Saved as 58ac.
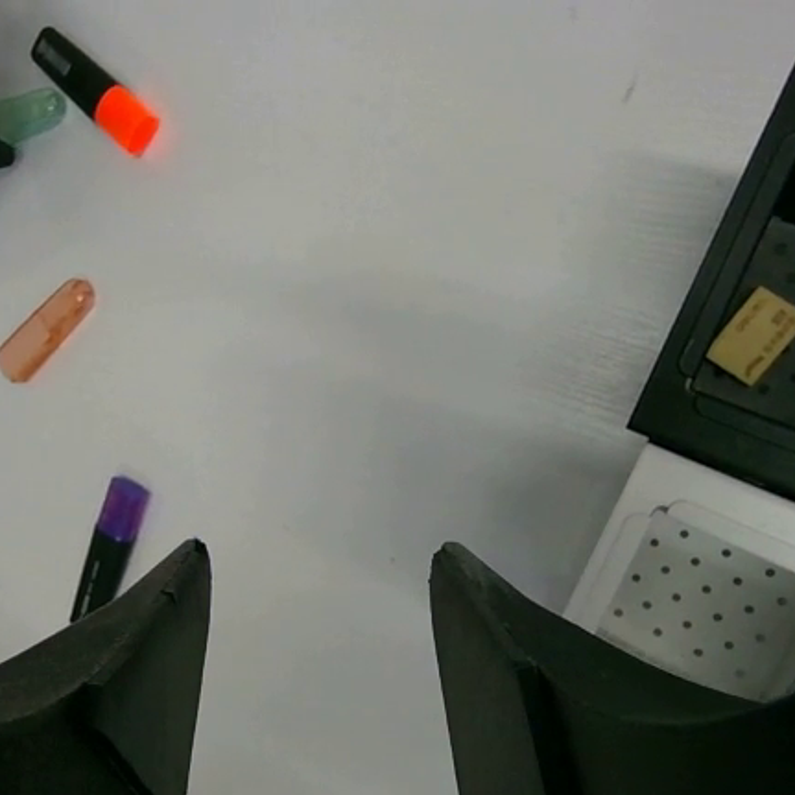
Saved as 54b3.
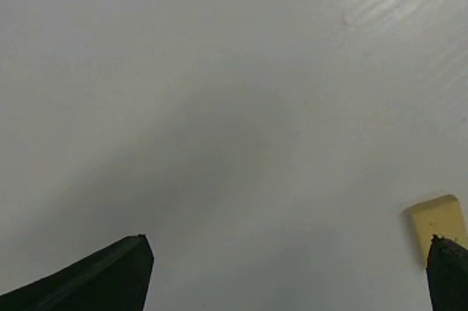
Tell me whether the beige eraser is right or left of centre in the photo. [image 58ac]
Right.
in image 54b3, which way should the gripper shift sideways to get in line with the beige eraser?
Right.
